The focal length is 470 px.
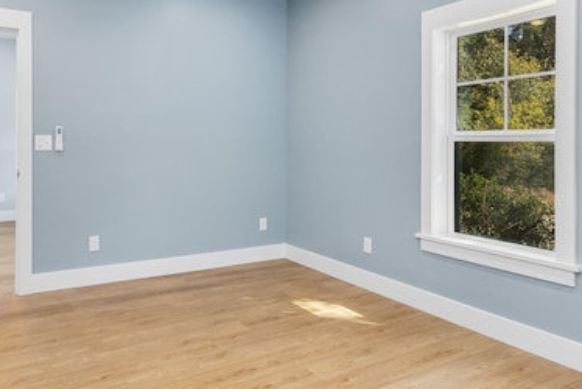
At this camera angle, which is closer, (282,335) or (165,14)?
(282,335)

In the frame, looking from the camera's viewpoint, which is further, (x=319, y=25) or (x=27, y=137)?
(x=319, y=25)

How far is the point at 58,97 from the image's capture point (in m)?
3.57

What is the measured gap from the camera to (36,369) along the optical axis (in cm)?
249

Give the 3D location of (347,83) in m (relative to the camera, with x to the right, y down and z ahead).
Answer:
(0.49, -0.99, 4.08)

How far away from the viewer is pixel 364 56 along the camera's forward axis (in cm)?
390

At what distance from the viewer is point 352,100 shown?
4060mm

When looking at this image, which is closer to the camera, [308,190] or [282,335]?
[282,335]

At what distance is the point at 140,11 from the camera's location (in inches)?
153

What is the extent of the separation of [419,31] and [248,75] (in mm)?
1803

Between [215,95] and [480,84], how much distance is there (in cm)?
233

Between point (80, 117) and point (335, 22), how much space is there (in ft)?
7.88

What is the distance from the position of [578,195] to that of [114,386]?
2.62m

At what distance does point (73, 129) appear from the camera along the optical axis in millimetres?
3675

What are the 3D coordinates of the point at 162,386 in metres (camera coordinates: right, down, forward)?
(-0.65, 0.95, 2.40)

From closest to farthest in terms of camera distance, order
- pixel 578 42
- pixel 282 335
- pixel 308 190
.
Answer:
pixel 578 42
pixel 282 335
pixel 308 190

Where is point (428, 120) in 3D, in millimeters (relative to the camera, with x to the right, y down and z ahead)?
(977, -545, 3435)

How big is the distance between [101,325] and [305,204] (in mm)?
2273

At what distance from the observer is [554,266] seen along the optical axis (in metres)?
2.80

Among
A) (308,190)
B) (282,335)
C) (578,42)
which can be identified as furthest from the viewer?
(308,190)

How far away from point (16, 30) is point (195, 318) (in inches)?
102

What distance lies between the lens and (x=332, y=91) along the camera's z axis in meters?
4.25

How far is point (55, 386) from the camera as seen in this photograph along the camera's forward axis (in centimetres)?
233
